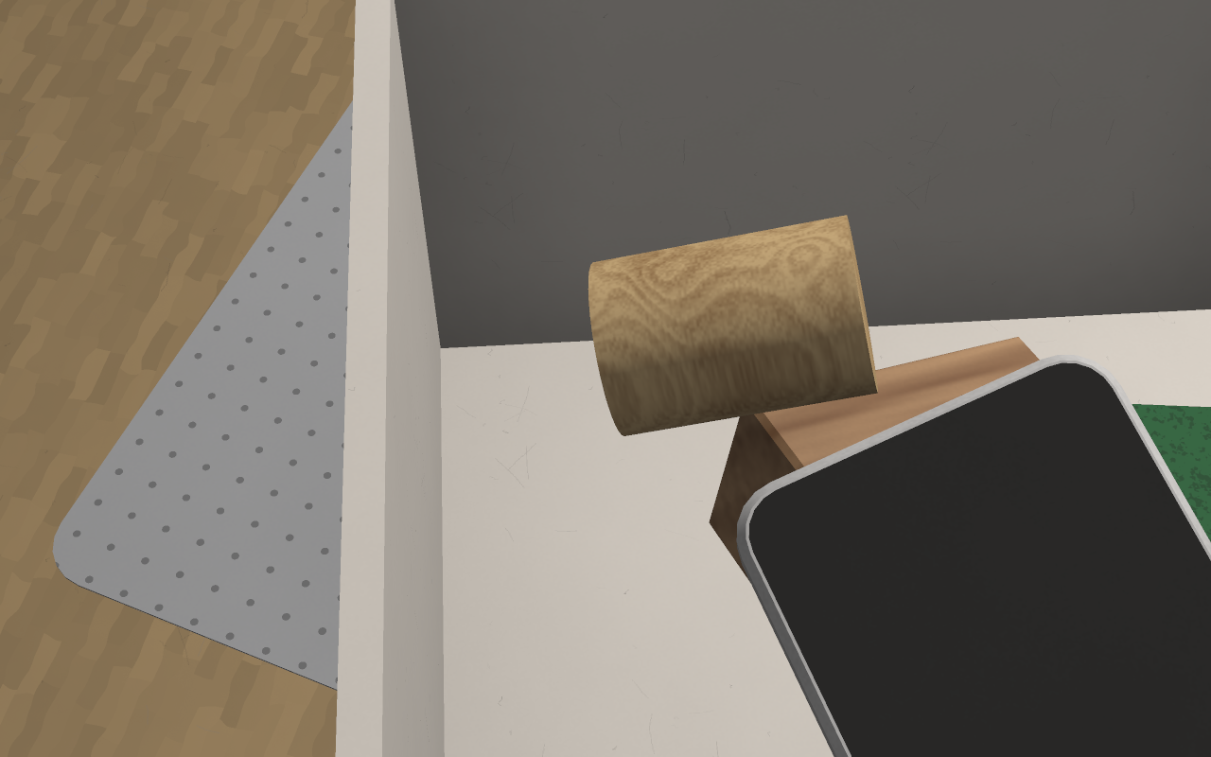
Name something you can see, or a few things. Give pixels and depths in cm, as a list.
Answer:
- cylinder (731, 327): 30.7 cm

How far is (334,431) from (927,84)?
0.155 m

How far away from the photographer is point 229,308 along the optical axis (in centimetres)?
44.6

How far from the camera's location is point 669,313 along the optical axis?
30.9 centimetres

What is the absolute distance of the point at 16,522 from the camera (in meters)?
1.113

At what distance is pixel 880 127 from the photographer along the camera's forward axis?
381mm

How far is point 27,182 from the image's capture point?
1269 millimetres

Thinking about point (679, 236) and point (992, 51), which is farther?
point (679, 236)

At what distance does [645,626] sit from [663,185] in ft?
0.307

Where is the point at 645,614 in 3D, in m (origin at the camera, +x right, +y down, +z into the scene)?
(0.009, 0.050, 0.394)

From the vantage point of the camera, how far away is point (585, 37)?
1.166 feet

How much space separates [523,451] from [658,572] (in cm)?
4.3

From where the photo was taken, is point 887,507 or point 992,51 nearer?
point 887,507

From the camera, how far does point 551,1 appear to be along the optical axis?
0.347 metres

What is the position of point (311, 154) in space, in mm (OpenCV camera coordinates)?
(-204, -155, 1282)

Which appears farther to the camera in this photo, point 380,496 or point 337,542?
point 337,542

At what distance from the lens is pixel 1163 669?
0.949ft

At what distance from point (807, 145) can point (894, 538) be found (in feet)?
0.371
